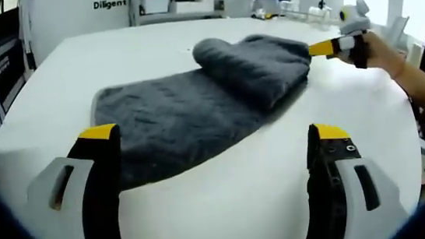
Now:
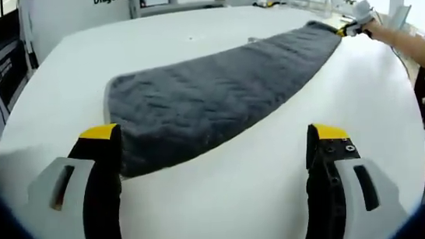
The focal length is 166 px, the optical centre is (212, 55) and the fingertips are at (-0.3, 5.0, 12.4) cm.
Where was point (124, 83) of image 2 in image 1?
[112, 95]
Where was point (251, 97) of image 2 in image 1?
[237, 113]
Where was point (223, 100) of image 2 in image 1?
[209, 115]
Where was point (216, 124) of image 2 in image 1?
[202, 140]
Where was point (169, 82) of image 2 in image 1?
[156, 96]
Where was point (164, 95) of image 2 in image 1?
[151, 109]
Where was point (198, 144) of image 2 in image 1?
[183, 161]
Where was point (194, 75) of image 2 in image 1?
[181, 90]
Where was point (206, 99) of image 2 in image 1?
[193, 114]
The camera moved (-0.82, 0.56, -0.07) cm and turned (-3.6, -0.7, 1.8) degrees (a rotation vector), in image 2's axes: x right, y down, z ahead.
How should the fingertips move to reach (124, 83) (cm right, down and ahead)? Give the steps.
Same point in image 1: (112, 95)
Lens distortion: too large to triangulate
Depth by eye ≈ 21.2 cm
Right of the camera ≈ -12.7 cm
Down from the camera ≈ 4.0 cm
Offset = (right, down, depth) - fingertips = (-12.7, 4.0, 21.2) - (-0.3, 5.0, 12.4) = (-12.4, -1.0, 8.8) cm
If I closed now, would that point be between the fingertips? no
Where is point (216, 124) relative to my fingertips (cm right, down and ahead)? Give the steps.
Same point in image 1: (202, 140)
Lens distortion: small
Corrected for the turn = (202, 140) rotated by (3.6, 0.7, -1.8) degrees = (207, 127)
Shift in x = 207 - 216 = -9 px, too small to triangulate
Depth by eye ≈ 15.2 cm
Right of the camera ≈ 0.3 cm
Down from the camera ≈ 6.7 cm
Offset = (right, down, depth) - fingertips = (0.3, 6.7, 15.2) - (-0.3, 5.0, 12.4) = (0.6, 1.7, 2.8) cm
If I closed now, would that point be between the fingertips? no
